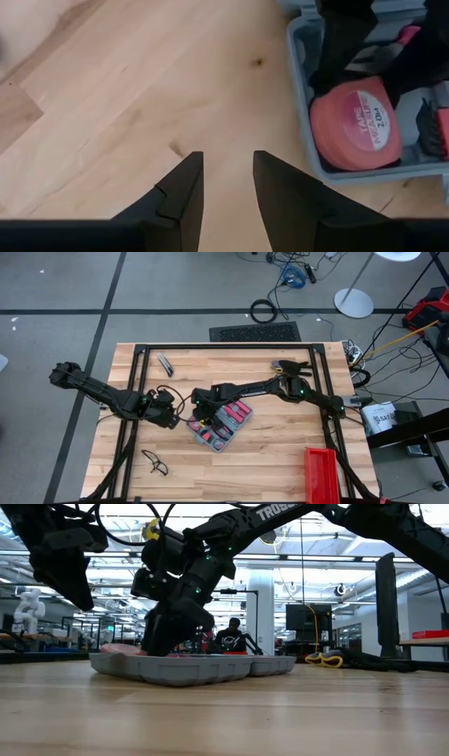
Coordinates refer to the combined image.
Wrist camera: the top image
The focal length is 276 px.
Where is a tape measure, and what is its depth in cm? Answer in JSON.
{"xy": [355, 127], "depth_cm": 18.3}
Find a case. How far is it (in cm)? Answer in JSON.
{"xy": [300, 72], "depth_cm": 20.9}
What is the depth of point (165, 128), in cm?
21.5
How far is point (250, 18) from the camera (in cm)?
23.4
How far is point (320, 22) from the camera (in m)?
0.213
